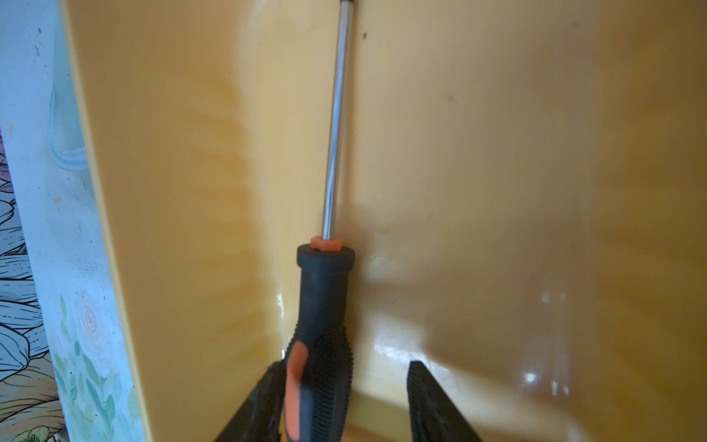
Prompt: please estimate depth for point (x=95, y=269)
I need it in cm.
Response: The camera is 26.5 cm from point (x=95, y=269).

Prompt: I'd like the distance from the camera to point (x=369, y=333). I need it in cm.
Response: Roughly 12.7 cm.

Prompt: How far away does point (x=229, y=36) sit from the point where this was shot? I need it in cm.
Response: The camera is 11.8 cm from point (x=229, y=36).

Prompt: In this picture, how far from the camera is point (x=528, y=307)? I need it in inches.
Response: Depth: 3.7 in.

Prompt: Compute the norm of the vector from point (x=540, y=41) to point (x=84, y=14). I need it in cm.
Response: ~15.2 cm

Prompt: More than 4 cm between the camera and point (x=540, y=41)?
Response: yes

